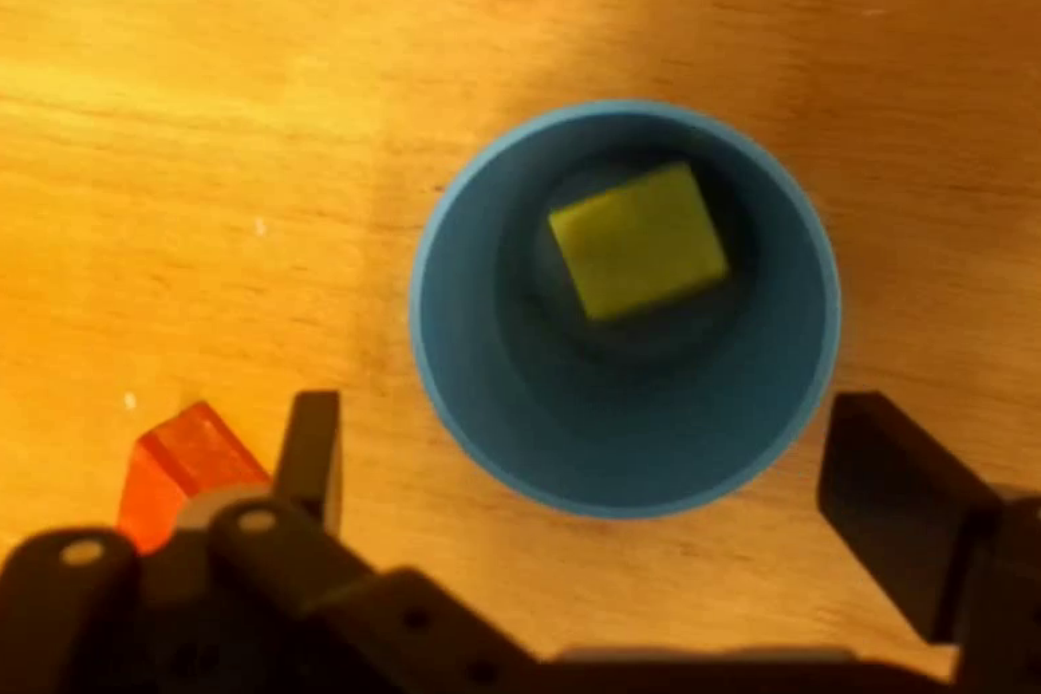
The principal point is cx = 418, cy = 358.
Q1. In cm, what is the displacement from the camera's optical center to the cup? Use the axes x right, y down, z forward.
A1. (4.4, 2.2, 21.3)

